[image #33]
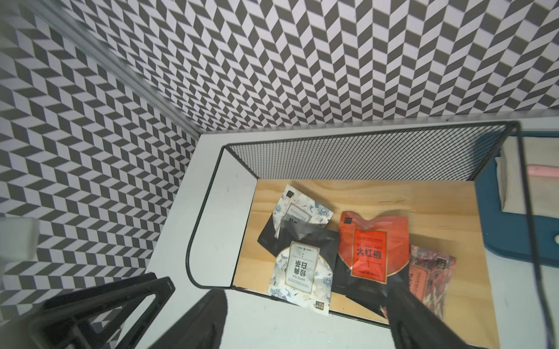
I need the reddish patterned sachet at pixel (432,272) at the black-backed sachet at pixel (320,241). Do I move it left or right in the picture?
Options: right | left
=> left
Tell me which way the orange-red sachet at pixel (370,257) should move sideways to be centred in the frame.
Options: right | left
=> left
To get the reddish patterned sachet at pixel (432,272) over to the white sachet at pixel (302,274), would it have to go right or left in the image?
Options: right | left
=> left
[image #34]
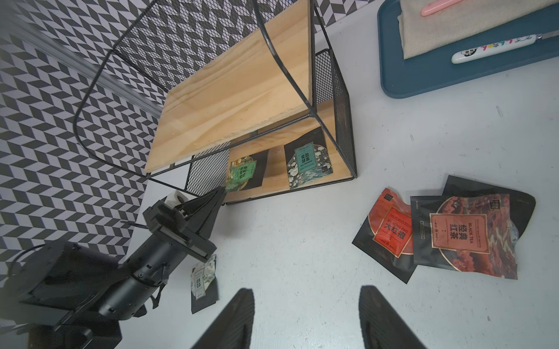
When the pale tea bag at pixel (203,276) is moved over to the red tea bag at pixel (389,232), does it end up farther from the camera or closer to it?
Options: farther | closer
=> closer
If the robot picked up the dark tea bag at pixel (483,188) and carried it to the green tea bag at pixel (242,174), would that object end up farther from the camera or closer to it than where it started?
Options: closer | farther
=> farther
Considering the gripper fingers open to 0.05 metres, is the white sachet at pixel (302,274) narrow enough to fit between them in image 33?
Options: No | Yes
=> No
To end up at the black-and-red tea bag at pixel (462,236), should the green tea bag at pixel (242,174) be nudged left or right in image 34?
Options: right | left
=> right
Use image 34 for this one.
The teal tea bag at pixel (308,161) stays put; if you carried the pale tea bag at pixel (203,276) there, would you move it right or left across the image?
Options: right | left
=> right
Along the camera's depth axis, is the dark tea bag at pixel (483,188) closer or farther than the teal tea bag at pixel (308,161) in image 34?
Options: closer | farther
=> closer
